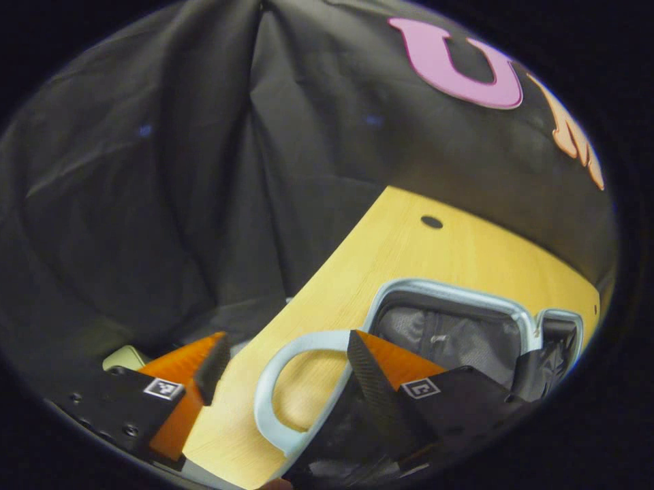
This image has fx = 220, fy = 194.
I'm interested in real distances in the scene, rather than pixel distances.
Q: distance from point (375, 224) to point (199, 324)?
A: A string stretched from point (375, 224) to point (199, 324) would measure 68.3 centimetres.
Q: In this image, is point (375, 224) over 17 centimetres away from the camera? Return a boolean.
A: true
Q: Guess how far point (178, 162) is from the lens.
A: From the viewpoint of this photo, point (178, 162) is 35.5 centimetres away.
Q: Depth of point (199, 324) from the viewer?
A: Measured from the camera, point (199, 324) is 62.9 centimetres away.
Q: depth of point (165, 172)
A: From the viewpoint of this photo, point (165, 172) is 33.7 centimetres away.
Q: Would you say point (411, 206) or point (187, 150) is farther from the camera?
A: Of point (411, 206) and point (187, 150), the more remote from the camera is point (411, 206).
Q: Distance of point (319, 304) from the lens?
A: Seen from the camera, point (319, 304) lies at a depth of 25.9 centimetres.
